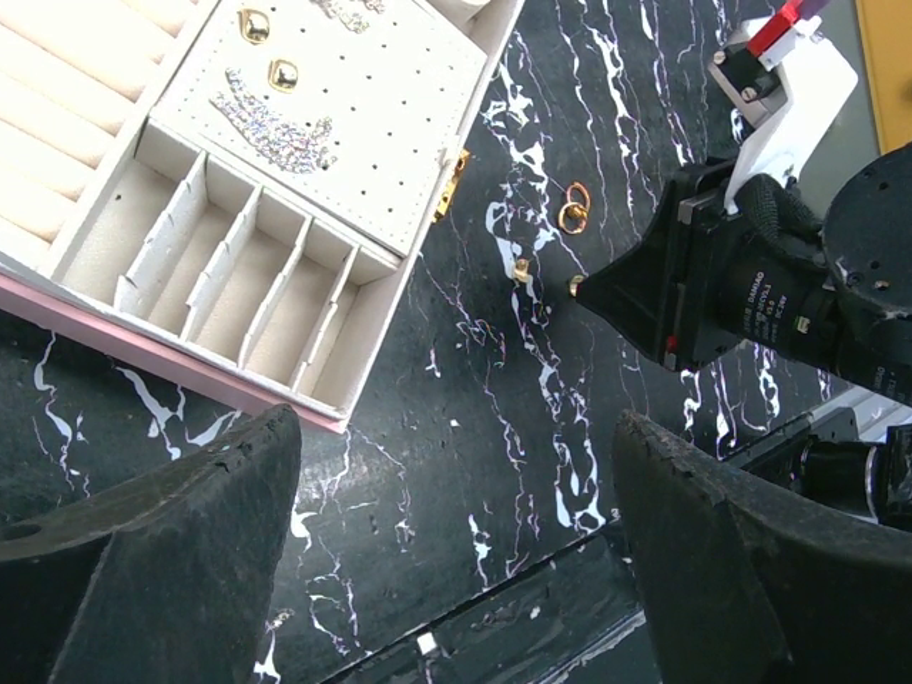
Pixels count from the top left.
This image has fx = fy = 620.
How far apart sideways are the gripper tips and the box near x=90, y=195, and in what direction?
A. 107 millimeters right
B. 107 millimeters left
B
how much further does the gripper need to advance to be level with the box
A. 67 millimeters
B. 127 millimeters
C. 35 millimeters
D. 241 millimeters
A
